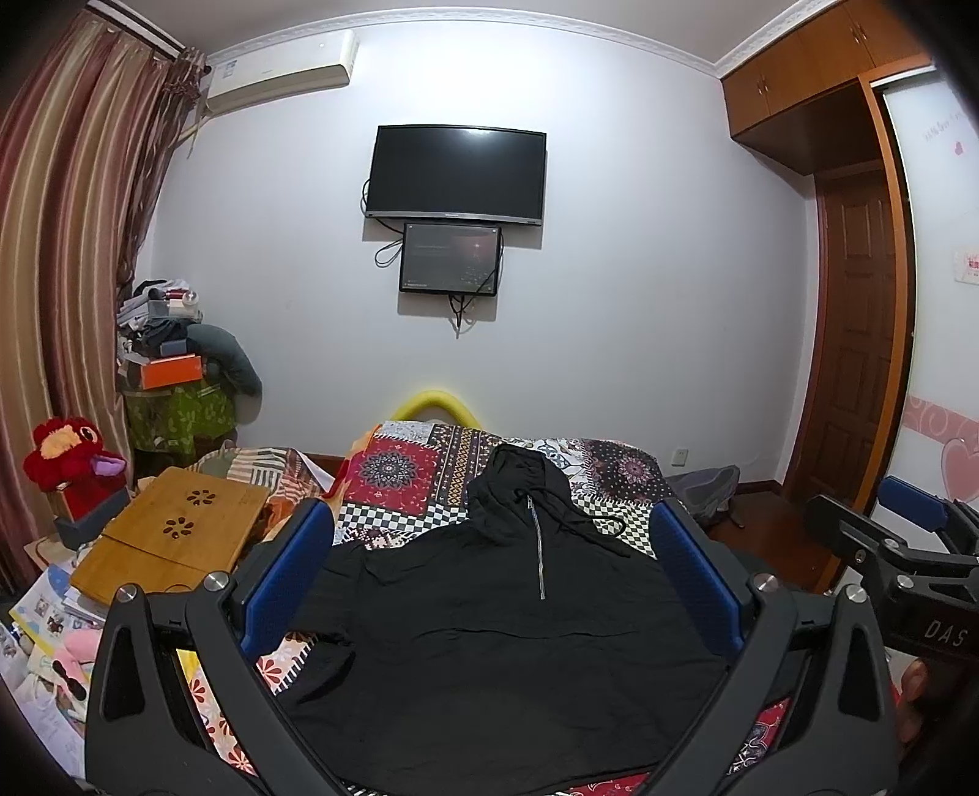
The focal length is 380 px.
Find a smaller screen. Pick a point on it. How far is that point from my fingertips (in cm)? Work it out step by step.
Where the fingertips would meet: pixel (490, 494), depth: about 13.1 cm
Smaller screen: pixel (448, 256), depth: about 137.3 cm
Ahead = object depth - fingertip depth = 137.3 - 13.1 = 124.2 cm
Right of the fingertips: about -16.1 cm
Down from the fingertips: about -57.1 cm
Total distance = sqrt(ahead^2 + right^2 + down^2) = sqrt(124.2^2 + (-16.1)^2 + (-57.1)^2) = 137.6 cm
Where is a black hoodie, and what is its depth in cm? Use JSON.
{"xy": [508, 619], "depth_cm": 39.8}
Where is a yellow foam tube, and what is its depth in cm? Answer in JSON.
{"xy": [436, 403], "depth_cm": 157.5}
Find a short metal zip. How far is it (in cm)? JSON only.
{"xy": [539, 550], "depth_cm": 52.1}
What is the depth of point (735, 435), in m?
1.73
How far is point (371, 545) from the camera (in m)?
0.56
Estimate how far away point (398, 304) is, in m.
1.48
